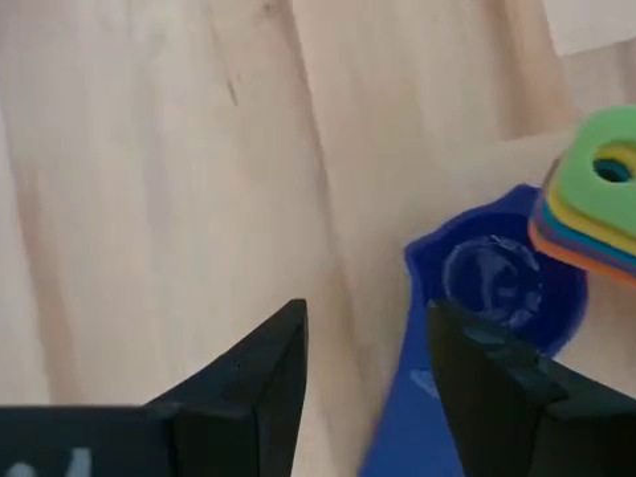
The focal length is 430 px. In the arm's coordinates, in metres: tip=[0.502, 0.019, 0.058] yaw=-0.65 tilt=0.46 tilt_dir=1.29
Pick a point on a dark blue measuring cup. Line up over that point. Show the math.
Dark blue measuring cup: at (475, 263)
Going straight down, the gripper lands at: (385, 302)
Gap right in the image: about 0.031 m
Gap up in the image: about 0.014 m
Image right, in the arm's axes = (cos(yaw), sin(yaw)) = (cos(-0.65), sin(-0.65)) = (0.796, -0.605)
Image up, in the arm's axes = (-sin(yaw), cos(yaw)) = (0.605, 0.796)
Move = gap right * image right + gap up * image up = 0.031 * (0.796, -0.605) + 0.014 * (0.605, 0.796) = (0.033, -0.008) m
Goal = tip + move = (0.502, 0.019) + (0.033, -0.008) = (0.535, 0.011) m
Distance to move = sqrt(0.033^2 + (-0.008)^2) = 0.034 m
Lined up to begin with (within 0.02 m)? 0.034 >= 0.02, so no
